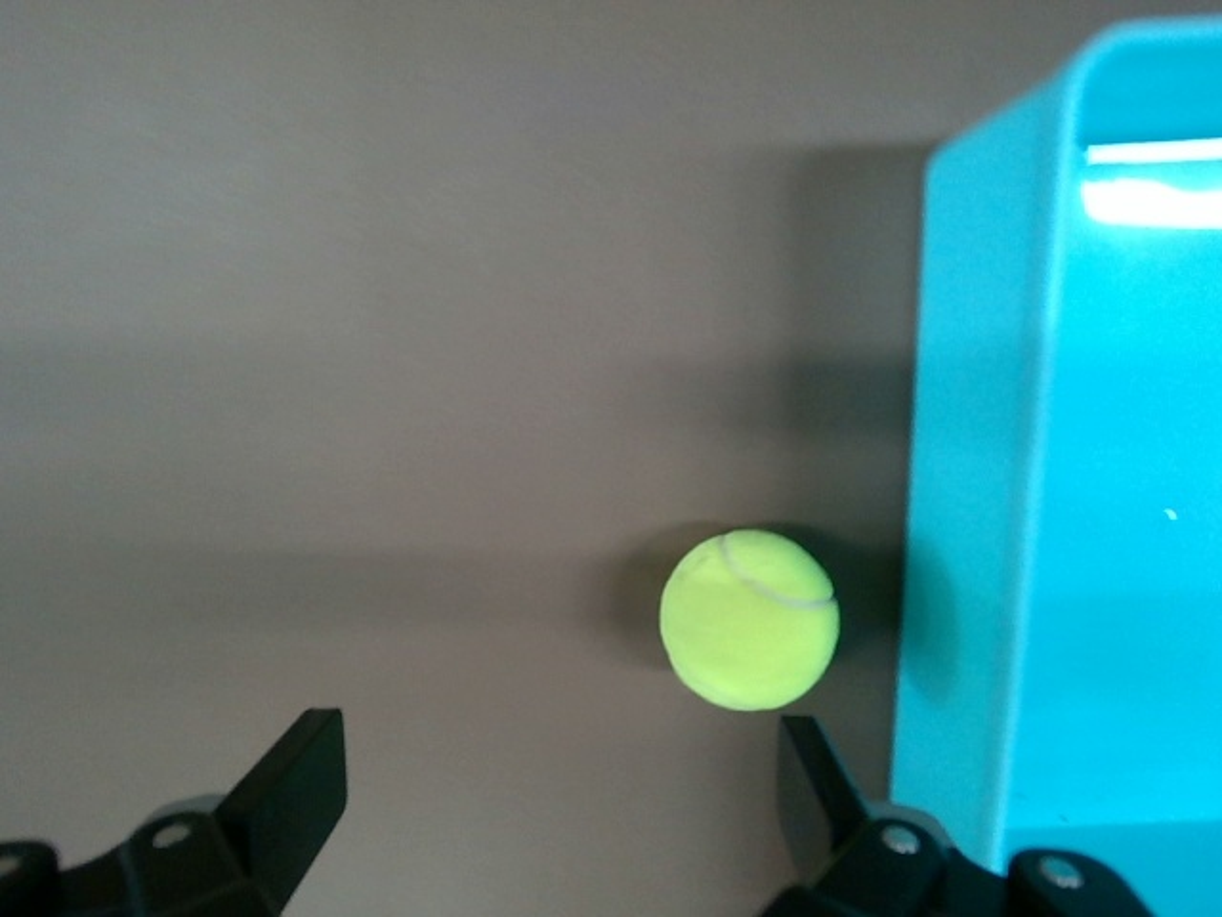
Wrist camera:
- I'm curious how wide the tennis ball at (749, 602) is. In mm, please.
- Roughly 65 millimeters
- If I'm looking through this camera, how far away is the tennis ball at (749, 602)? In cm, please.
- Roughly 26 centimeters
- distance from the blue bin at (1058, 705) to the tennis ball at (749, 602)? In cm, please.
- Roughly 18 centimeters
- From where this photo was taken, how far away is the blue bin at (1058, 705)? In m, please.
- Roughly 0.33 meters
